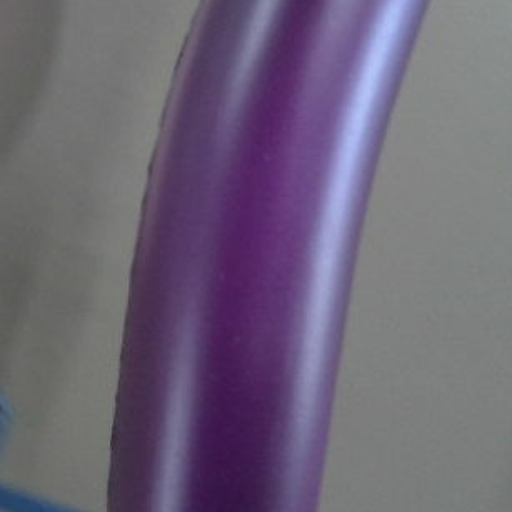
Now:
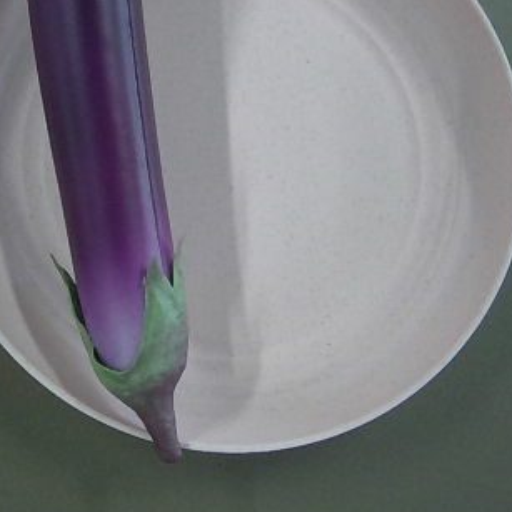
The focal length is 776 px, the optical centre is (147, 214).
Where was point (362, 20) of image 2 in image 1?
out of view
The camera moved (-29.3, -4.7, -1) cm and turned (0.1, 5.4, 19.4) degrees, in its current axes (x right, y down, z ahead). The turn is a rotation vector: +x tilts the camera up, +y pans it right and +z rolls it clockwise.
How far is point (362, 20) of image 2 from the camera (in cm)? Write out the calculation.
Same point in image 1: out of view, so can't triangulate
Estimated depth ≈ 32.5 cm
